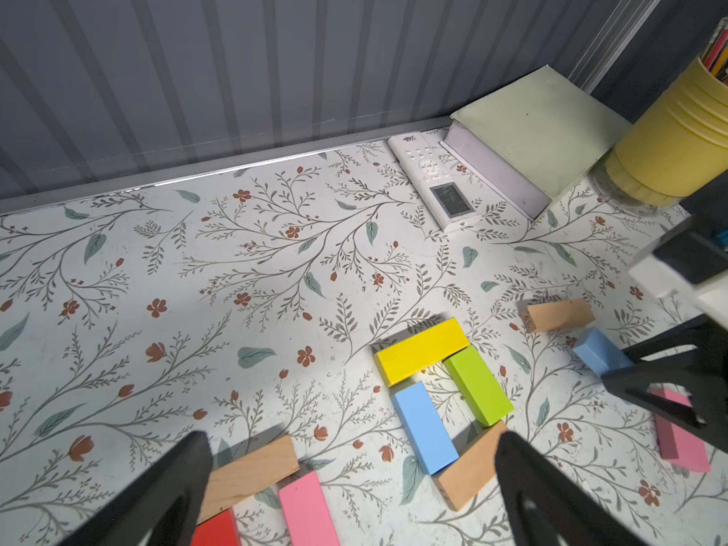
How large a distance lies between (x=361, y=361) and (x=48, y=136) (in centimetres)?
38.2

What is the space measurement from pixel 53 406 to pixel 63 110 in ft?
0.857

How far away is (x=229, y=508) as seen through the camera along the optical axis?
20.5 centimetres

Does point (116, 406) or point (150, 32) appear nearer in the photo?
point (116, 406)

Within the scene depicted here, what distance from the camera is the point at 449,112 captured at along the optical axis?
0.540m

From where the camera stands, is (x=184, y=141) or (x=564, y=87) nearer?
(x=184, y=141)

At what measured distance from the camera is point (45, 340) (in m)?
0.244

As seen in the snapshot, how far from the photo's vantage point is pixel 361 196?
1.262 feet

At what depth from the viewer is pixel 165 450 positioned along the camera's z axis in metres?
0.224

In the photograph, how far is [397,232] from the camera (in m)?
0.367

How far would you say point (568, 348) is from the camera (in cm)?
33.2

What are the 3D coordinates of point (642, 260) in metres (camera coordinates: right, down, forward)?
(0.194, -0.008, 0.222)

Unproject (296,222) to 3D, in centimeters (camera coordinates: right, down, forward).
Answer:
(-7.8, -5.4, 34.8)

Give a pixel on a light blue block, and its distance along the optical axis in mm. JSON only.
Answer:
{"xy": [600, 356], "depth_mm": 285}

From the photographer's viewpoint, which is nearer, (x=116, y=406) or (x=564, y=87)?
(x=116, y=406)

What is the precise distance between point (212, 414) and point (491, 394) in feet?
0.776

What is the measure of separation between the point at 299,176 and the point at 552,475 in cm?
36.8

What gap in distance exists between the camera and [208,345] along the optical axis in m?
0.266
